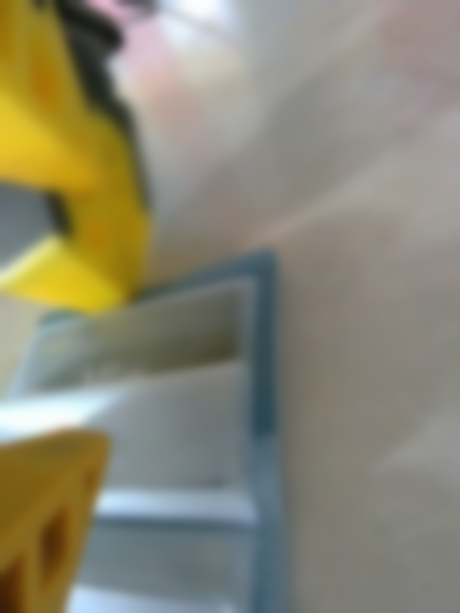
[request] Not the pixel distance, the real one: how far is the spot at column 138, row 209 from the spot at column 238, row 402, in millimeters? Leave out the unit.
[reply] 83
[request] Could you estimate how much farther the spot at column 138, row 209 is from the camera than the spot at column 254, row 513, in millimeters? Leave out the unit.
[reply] 59
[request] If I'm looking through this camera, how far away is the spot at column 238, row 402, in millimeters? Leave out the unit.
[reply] 89
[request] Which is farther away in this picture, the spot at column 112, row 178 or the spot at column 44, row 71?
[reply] spot at column 112, row 178
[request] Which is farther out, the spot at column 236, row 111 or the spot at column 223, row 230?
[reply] spot at column 236, row 111
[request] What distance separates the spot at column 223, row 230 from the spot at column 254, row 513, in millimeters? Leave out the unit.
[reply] 97
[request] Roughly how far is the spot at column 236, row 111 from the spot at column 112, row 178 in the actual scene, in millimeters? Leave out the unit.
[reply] 102
